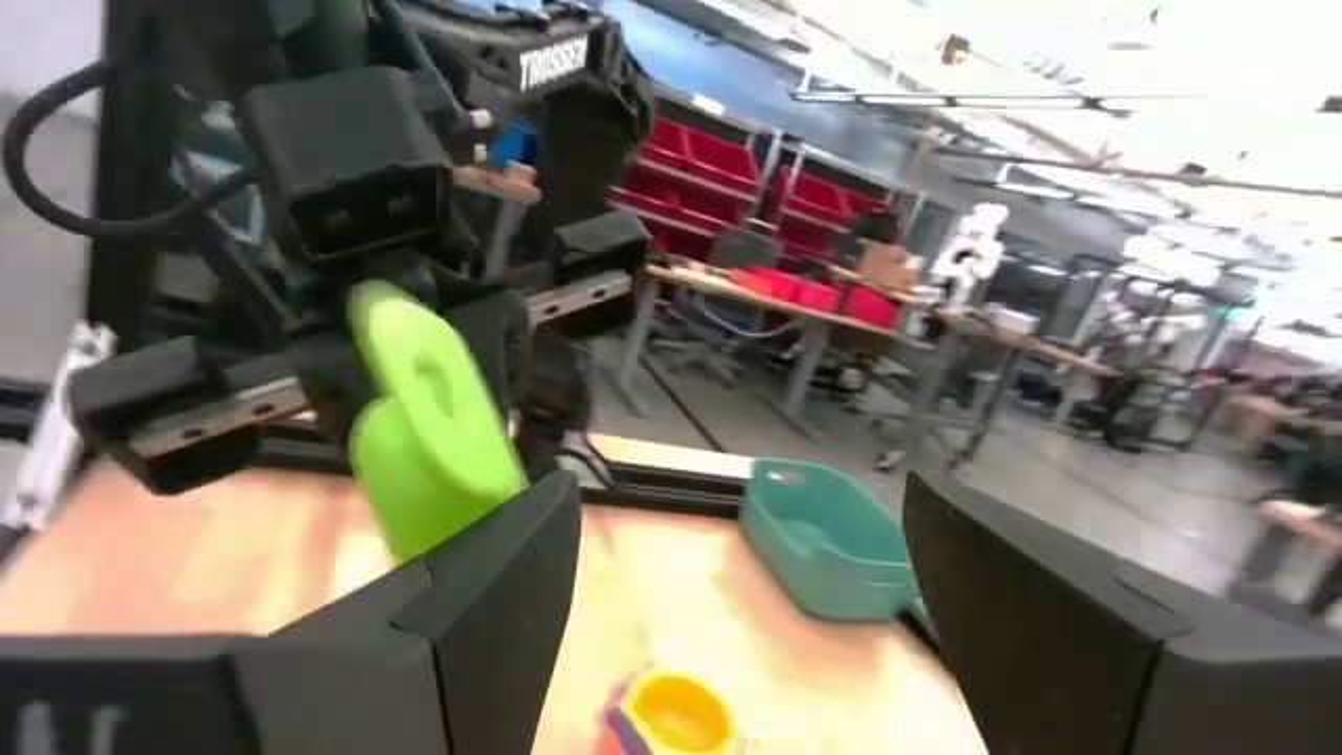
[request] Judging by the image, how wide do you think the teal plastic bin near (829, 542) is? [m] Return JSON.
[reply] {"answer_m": 0.212}
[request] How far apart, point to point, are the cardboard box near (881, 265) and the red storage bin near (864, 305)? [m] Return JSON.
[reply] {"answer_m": 0.414}
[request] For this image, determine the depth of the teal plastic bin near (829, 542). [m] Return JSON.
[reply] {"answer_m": 0.774}
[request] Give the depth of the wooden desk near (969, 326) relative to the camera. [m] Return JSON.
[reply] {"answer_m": 3.394}
